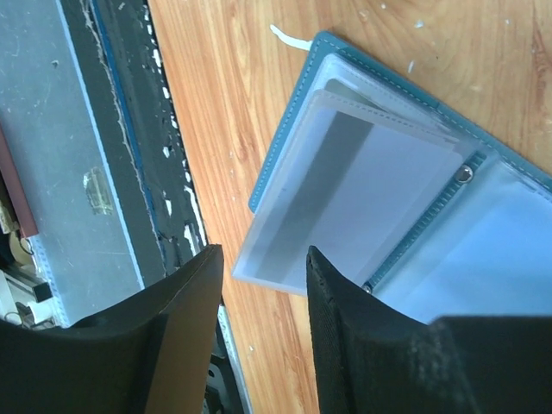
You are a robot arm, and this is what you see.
In camera coordinates, the surface at (x=526, y=342) has a depth of 1.3 in.
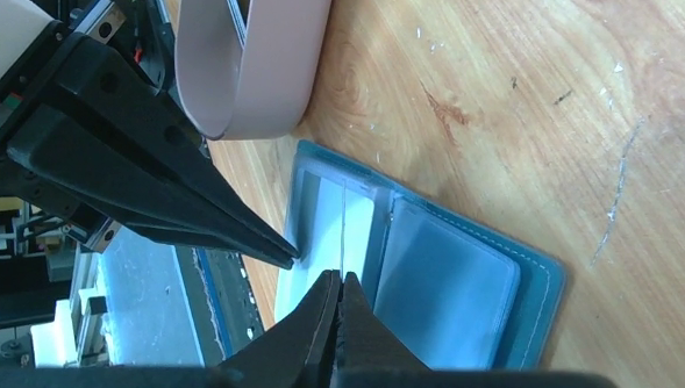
In camera coordinates, the surface at (x=314, y=228) has a depth of 9.1 in.
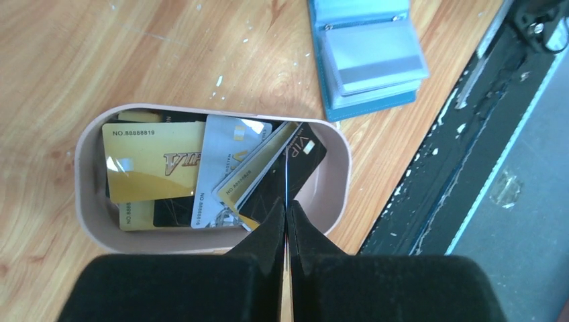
In camera coordinates, the surface at (x=123, y=192) has a depth of 7.7 in.
